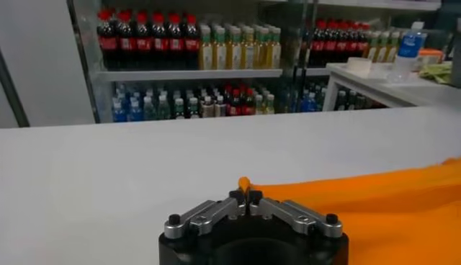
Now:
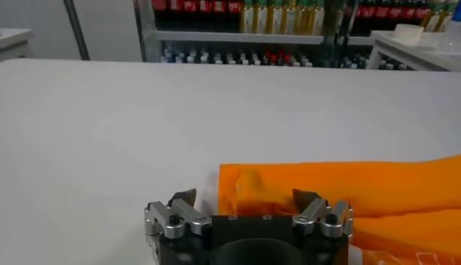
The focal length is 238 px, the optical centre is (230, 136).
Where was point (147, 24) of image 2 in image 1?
[94, 64]
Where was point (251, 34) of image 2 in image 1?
[210, 70]
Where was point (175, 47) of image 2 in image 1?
[128, 87]
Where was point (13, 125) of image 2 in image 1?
out of view
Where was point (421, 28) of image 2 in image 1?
[370, 61]
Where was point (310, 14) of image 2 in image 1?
[267, 49]
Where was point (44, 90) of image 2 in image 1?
out of view
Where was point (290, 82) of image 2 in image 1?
[281, 135]
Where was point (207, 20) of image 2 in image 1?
[164, 58]
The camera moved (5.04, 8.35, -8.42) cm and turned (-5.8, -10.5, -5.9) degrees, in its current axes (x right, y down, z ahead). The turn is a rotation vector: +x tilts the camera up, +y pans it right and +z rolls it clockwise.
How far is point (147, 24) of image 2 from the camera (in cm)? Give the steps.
Match in image 1: (94, 64)
Lens distortion: small
Corrected for the turn = (94, 64) rotated by (5.8, 10.5, 5.9) degrees = (152, 33)
Shift in y = 33 - 24 = 9 px, too small to triangulate
Depth ≈ 112.2 cm
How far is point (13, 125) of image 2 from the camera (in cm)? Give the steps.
Match in image 1: out of view, so can't triangulate
Depth ≈ 34.3 cm
